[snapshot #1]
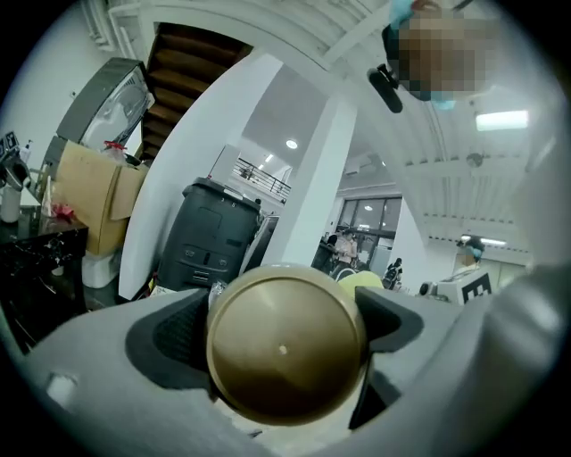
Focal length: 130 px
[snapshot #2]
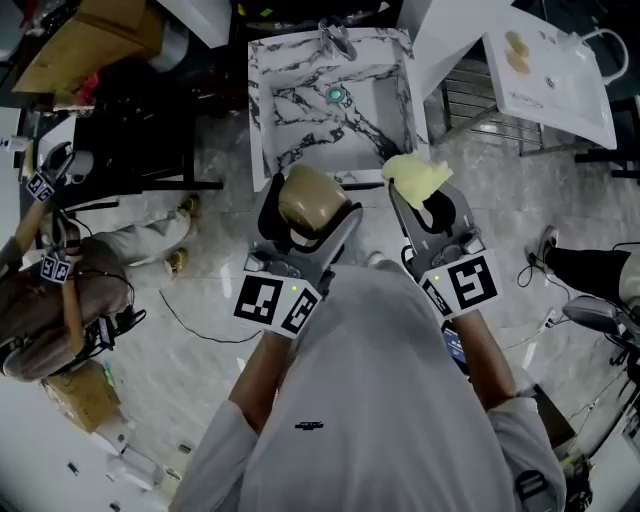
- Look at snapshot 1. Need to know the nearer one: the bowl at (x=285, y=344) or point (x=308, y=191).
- The bowl at (x=285, y=344)
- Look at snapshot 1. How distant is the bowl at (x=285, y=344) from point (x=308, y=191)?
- Approximately 0.71 m
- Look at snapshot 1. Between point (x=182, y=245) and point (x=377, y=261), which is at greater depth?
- Point (x=377, y=261)
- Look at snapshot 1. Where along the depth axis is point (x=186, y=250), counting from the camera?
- Approximately 0.74 m
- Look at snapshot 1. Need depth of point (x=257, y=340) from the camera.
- Approximately 0.07 m
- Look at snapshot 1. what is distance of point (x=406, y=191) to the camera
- Approximately 1.91 m
